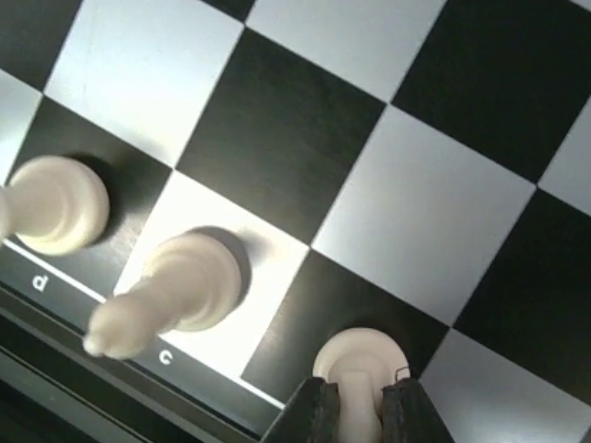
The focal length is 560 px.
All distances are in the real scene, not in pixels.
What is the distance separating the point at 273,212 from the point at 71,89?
0.158 ft

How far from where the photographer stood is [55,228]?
11.1 cm

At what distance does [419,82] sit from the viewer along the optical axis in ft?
0.335

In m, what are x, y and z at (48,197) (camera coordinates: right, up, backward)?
(-0.045, 0.005, -0.109)

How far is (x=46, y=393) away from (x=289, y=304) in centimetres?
9.5

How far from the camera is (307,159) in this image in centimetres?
10.9

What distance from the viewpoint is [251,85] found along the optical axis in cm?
10.9

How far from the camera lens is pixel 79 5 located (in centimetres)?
11.6

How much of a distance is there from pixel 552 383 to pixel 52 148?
111 mm

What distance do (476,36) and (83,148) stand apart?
0.264ft

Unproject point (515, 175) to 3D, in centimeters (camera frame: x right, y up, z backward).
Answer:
(4.1, 0.8, -10.0)

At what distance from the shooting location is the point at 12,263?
0.414 feet

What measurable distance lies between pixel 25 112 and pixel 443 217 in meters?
0.088

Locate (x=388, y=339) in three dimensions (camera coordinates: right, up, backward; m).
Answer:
(0.018, -0.022, -0.106)

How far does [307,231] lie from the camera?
0.363 ft

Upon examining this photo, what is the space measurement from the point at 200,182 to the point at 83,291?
0.115 ft

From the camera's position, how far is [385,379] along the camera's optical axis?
9.5cm

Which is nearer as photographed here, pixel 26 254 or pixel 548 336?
pixel 548 336

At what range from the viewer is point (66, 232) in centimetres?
11.3
